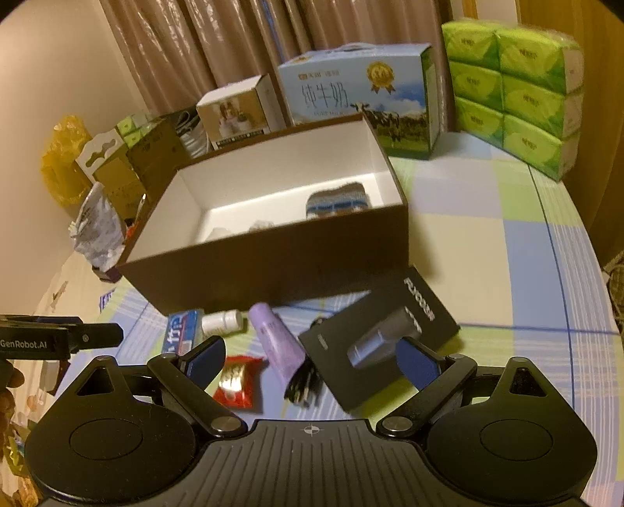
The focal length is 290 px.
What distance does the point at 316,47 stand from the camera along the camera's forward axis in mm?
1080

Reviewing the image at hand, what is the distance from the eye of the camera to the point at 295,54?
1089 millimetres

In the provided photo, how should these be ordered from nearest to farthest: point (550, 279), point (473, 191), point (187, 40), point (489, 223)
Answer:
1. point (550, 279)
2. point (489, 223)
3. point (473, 191)
4. point (187, 40)

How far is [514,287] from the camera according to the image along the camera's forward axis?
0.903ft

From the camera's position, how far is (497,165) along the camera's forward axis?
0.42 meters

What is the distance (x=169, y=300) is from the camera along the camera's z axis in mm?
345

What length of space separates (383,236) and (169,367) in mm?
225

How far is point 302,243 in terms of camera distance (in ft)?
0.89

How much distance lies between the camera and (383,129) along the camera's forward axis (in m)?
0.46

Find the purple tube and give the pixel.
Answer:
[275,343]

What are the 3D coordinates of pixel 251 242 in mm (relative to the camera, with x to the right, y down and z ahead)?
(-56, -25, 270)

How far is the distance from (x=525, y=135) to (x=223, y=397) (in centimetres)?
59.0

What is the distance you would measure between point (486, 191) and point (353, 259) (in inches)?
10.72

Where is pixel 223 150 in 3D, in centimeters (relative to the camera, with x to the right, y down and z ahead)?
(-14.5, -19.6, 43.7)

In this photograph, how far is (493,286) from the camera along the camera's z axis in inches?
11.25

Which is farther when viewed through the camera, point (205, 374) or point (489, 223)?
point (489, 223)

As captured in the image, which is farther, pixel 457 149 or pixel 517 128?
pixel 457 149

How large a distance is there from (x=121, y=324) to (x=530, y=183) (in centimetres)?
71.6
